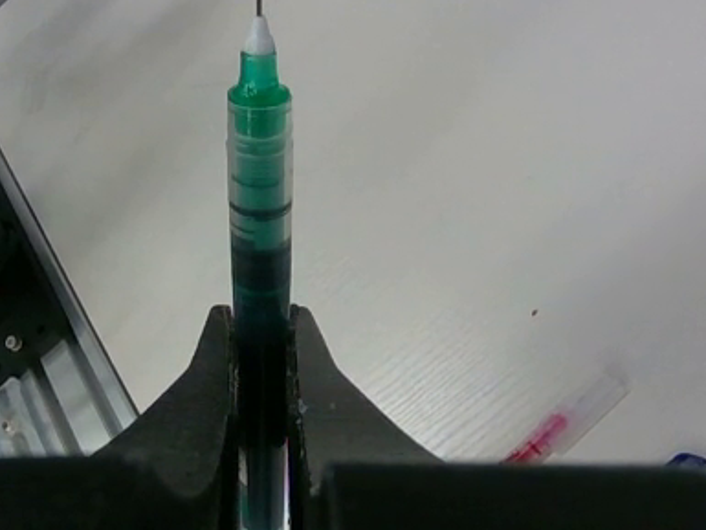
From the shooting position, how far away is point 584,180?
1.266 feet

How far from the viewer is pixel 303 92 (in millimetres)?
468

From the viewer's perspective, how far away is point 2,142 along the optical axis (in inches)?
21.66

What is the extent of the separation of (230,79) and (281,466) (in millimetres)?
410

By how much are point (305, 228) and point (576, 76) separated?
0.176 m

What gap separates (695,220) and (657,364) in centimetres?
7.3

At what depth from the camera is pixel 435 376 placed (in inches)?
14.65

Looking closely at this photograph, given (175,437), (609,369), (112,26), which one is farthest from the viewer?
(112,26)

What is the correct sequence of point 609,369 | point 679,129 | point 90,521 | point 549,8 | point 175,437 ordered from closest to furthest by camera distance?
point 90,521
point 175,437
point 609,369
point 679,129
point 549,8

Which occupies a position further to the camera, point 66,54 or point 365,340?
point 66,54

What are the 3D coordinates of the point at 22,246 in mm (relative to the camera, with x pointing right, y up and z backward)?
(-233, 13, -485)

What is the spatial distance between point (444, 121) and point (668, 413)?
19.4 cm

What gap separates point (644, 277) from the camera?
1.177 ft

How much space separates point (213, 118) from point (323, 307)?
0.551ft

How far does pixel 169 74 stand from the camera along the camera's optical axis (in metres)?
0.515

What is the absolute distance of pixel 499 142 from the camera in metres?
0.409

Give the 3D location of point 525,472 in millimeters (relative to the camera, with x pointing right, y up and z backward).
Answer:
(8, -10, -36)

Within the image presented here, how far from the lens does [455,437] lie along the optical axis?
1.177 ft

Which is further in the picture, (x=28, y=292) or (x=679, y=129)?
(x=28, y=292)

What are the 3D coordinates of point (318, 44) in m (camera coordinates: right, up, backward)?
(-0.024, 0.149, -0.479)

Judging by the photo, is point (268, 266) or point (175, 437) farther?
point (268, 266)

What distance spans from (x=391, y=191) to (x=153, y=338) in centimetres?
17.0

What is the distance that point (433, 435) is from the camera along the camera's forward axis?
0.362 metres
